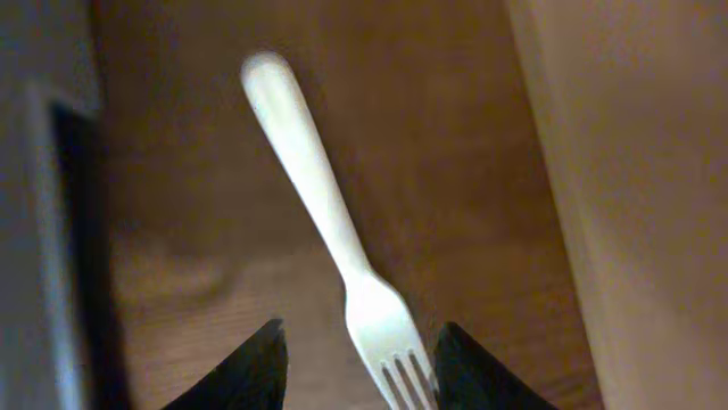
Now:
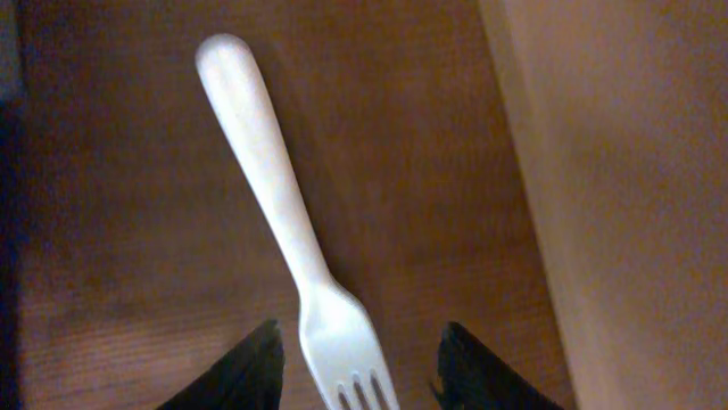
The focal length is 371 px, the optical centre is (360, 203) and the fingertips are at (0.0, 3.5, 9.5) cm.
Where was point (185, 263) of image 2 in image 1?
[250, 254]
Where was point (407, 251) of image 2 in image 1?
[439, 239]
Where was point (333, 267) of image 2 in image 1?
[373, 260]
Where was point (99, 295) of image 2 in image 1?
[182, 283]
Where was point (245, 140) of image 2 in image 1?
[289, 150]
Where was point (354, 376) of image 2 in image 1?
[394, 355]
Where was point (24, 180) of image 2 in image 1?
[108, 184]
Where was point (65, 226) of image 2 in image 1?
[146, 223]
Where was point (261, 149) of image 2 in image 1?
[303, 157]
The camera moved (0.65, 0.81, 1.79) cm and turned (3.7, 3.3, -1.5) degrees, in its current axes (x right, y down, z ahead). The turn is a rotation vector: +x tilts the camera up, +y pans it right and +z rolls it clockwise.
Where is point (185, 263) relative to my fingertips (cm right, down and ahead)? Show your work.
Same point in image 1: (250, 254)
Lens distortion: small
Without the rotation = (250, 254) rotated by (-3.7, -3.3, 1.5) degrees = (223, 277)
Parallax in x = 223 − 185 = 38 px
Pixels from centre = 223 − 360 = -137 px
Depth = (focal length × move right − pixels from centre × move ahead) / parallax = (371 × 0.65 − (-137) × 1.79) / 38 = (241.15 − (-245.23)) / 38 = 486.38 / 38 = 12.8 cm
Right of the camera = (x − centre x) × depth / focal length = (185 − 360) × 12.8 / 371 = -6.0 cm
Down from the camera = (y − centre y) × depth / focal length = (263 − 203) × 12.8 / 371 = 2.1 cm
Offset = (right, down, depth) − fingertips = (-6.0, 2.1, 12.8) − (0.0, 3.5, 9.5) = (-6.0, -1.4, 3.3) cm
If I closed now, would that point be between the fingertips? no
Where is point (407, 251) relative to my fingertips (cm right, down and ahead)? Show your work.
Same point in image 1: (439, 239)
Lens distortion: small
Without the rotation = (439, 239) rotated by (-3.7, -3.3, 1.5) degrees = (416, 265)
Parallax in y = 265 − 251 = 14 px
Pixels from centre = 265 − 203 = 62 px
Depth = (focal length × move down − pixels from centre × move ahead) / parallax = (371 × 0.81 − 62 × 1.79) / 14 = (300.51 − 110.98) / 14 = 189.53 / 14 = 13.5 cm
Right of the camera = (x − centre x) × depth / focal length = (407 − 360) × 13.5 / 371 = 1.7 cm
Down from the camera = (y − centre y) × depth / focal length = (251 − 203) × 13.5 / 371 = 1.7 cm
Offset = (right, down, depth) − fingertips = (1.7, 1.7, 13.5) − (0.0, 3.5, 9.5) = (1.7, -1.8, 4.0) cm
If I closed now, would that point be between the fingertips? no
